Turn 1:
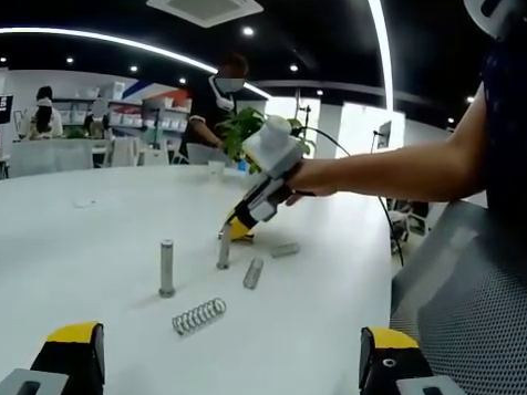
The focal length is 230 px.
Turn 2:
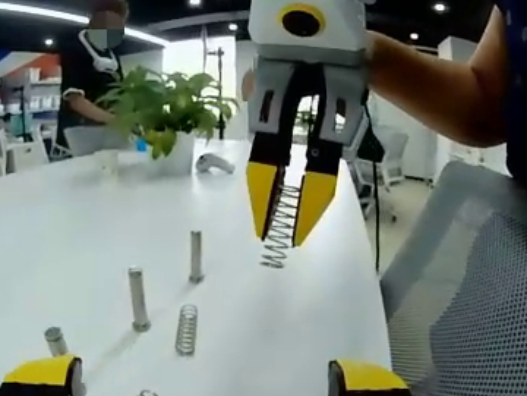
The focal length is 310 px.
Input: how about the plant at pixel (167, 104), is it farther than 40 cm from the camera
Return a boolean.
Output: True
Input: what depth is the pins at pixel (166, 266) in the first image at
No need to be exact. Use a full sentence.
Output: The pins at pixel (166, 266) in the first image is at a depth of 19 cm.
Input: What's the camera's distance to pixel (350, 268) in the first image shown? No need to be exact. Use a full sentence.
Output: As far as I can tell, pixel (350, 268) in the first image shown is 34 cm from the camera.
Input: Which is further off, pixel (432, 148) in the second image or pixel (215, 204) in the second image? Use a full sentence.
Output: Of the pair pixel (432, 148) in the second image and pixel (215, 204) in the second image, the one farther out is pixel (432, 148) in the second image.
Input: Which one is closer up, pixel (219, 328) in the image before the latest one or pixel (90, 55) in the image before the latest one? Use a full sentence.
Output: Between pixel (219, 328) in the image before the latest one and pixel (90, 55) in the image before the latest one, the one more in the foreground is pixel (219, 328) in the image before the latest one.
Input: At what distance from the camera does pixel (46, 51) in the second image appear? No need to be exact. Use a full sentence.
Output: The estimated depth of pixel (46, 51) in the second image from the camera is 379 cm.
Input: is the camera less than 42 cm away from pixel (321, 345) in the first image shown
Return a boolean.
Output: True
